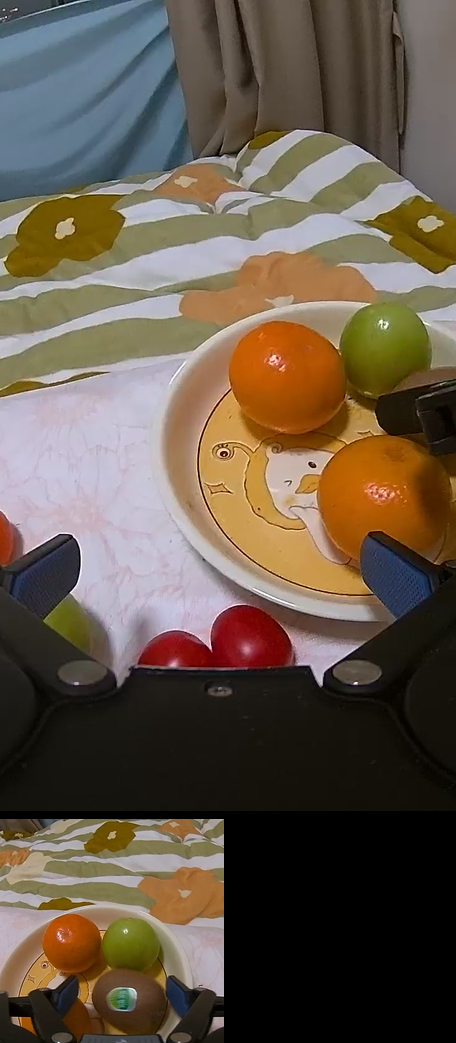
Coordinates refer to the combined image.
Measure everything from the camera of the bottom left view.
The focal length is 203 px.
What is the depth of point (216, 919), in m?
0.477
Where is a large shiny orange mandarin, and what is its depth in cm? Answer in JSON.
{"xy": [71, 945], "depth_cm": 18.9}
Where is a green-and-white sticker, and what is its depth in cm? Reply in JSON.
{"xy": [129, 1001], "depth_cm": 12.7}
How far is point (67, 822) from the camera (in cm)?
108.6
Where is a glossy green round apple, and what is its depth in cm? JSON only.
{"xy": [130, 943], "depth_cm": 17.5}
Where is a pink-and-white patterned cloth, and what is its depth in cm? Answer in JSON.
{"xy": [212, 955], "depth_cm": 20.3}
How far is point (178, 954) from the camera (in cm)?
17.7
